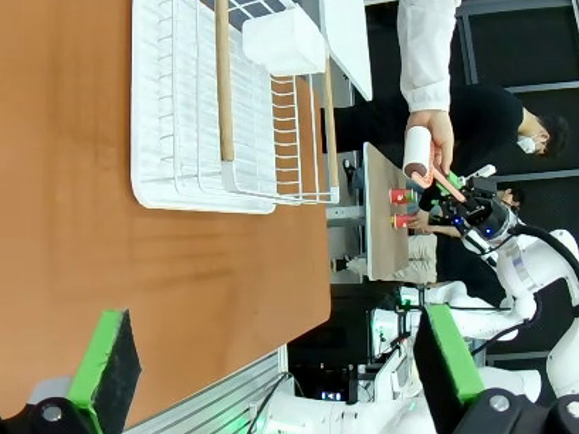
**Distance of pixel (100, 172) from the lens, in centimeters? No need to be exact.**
53 cm.

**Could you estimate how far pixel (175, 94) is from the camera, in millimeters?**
631 mm.

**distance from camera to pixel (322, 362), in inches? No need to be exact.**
79 in.

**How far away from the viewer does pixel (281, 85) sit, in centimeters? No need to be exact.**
109 cm.

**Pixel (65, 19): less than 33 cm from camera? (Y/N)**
N.

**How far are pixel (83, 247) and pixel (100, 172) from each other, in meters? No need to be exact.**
0.09 m.

